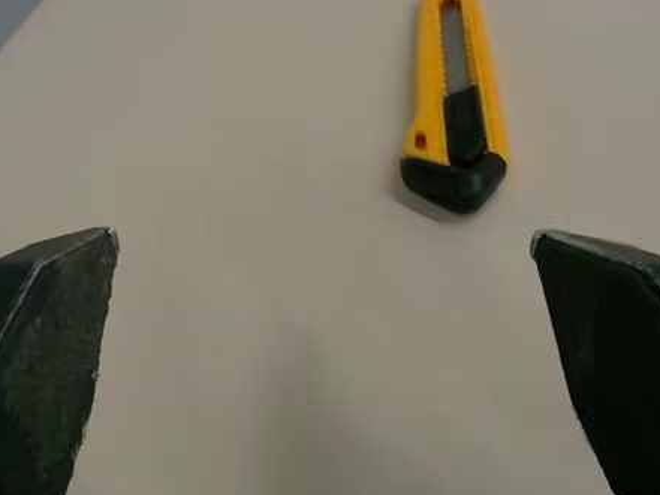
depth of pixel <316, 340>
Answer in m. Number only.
0.164

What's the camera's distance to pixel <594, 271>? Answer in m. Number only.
0.080

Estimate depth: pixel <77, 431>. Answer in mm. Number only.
75

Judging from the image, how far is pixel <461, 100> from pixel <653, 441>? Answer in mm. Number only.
163

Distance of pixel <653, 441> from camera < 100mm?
yes

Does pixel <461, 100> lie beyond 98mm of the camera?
yes

